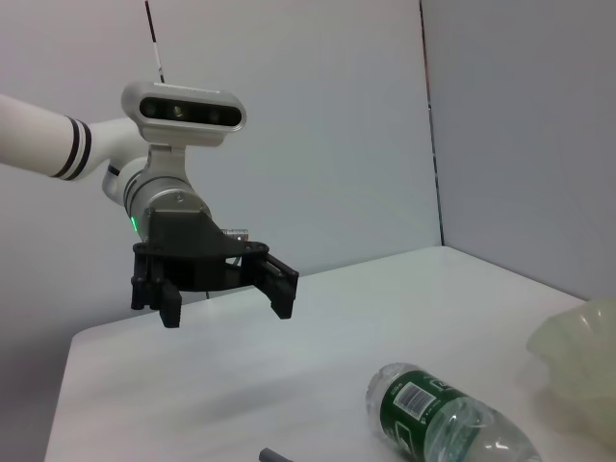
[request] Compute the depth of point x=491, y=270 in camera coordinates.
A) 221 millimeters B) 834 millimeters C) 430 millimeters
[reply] B
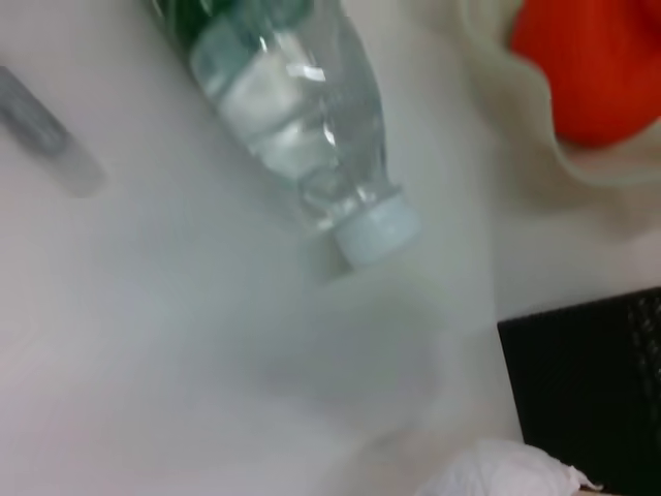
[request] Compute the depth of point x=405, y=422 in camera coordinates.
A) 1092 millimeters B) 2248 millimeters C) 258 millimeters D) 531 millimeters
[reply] C
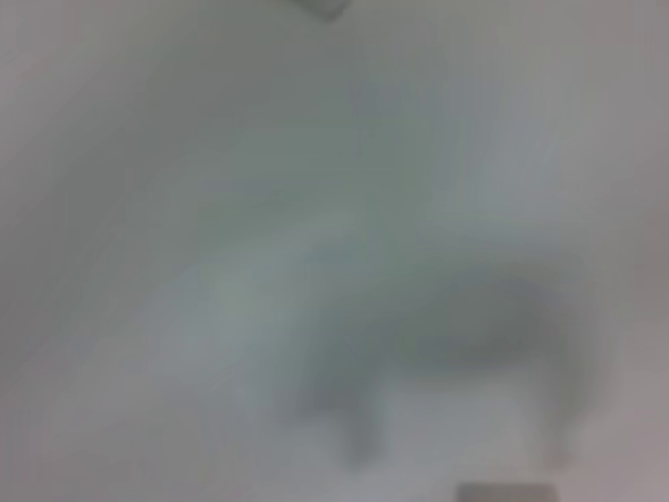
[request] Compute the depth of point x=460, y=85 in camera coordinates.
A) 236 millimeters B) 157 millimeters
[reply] A
